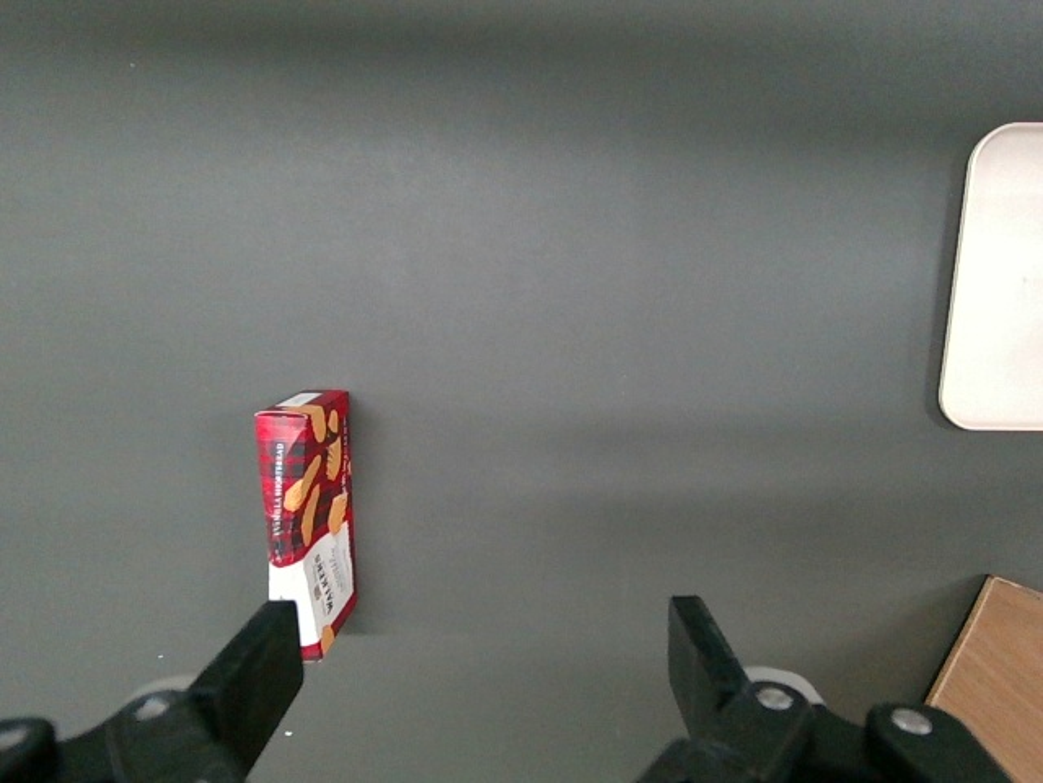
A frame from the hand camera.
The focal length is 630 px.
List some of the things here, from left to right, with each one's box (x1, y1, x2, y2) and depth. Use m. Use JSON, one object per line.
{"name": "red shortbread box", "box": [254, 390, 357, 661], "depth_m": 0.464}
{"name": "brown wooden block", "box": [927, 576, 1043, 781], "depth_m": 0.540}
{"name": "white tray", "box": [940, 122, 1043, 431], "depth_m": 0.555}

